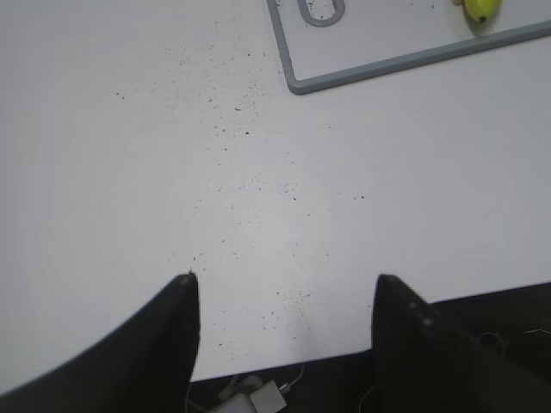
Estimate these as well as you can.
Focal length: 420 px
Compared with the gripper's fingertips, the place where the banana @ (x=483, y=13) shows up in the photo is higher.
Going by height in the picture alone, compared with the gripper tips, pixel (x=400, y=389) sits lower.
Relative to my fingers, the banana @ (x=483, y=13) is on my right.
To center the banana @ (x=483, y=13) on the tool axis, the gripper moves 6.3 inches to the right and 3.5 inches up.
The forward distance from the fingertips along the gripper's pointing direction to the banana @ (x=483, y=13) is 10.5 inches.
